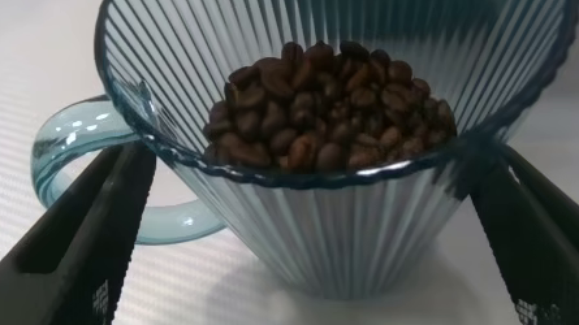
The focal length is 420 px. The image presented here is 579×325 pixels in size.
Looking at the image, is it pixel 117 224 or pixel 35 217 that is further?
pixel 35 217

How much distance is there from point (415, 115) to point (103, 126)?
8.1 centimetres

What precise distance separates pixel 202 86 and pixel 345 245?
2.60 inches

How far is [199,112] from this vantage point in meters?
0.125

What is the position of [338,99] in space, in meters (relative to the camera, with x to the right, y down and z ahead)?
(0.014, -0.018, 0.124)

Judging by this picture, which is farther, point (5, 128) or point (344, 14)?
point (5, 128)

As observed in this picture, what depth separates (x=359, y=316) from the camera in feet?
0.499

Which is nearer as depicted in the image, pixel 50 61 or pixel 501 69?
pixel 501 69

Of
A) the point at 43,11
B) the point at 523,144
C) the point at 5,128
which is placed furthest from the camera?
the point at 43,11

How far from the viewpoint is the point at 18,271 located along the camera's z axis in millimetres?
75

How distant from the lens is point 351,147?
0.375ft

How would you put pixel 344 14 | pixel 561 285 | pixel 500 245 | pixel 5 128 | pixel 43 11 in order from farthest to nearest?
pixel 43 11 > pixel 5 128 > pixel 344 14 > pixel 500 245 > pixel 561 285

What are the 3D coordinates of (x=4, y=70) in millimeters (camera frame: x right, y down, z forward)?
(-168, -54, 242)

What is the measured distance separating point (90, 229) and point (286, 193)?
0.155ft

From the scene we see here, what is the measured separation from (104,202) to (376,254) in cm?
6.2

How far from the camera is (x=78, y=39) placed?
0.248m

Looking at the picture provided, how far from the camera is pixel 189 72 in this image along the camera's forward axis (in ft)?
0.387

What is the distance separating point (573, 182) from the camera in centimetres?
16.7

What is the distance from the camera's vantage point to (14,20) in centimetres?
26.6

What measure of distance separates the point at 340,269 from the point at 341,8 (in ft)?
0.285

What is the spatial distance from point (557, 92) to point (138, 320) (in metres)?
0.200

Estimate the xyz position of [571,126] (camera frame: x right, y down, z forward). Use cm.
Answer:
(11.8, -1.5, 17.9)

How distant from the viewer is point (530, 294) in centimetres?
9.3
